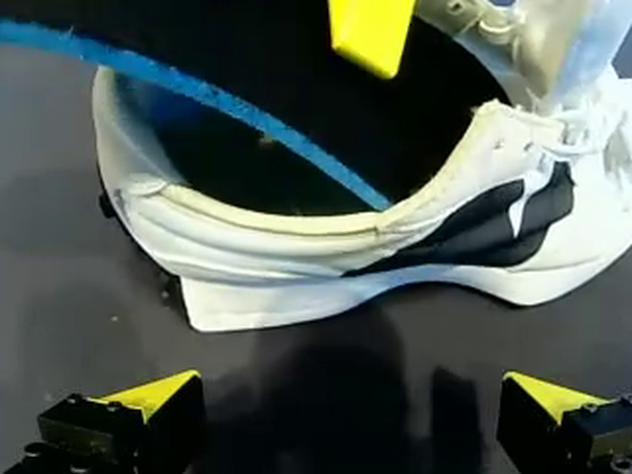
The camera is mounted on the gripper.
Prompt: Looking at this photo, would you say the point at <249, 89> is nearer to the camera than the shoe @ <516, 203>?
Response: Yes.

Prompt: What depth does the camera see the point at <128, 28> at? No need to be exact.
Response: ~6 centimeters.

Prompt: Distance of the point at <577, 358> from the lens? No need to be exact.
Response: ~18 centimeters.

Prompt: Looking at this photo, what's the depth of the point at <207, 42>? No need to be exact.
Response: ~7 centimeters.

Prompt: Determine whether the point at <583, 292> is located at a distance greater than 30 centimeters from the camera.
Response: No.

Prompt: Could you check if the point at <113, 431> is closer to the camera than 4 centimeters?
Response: No.

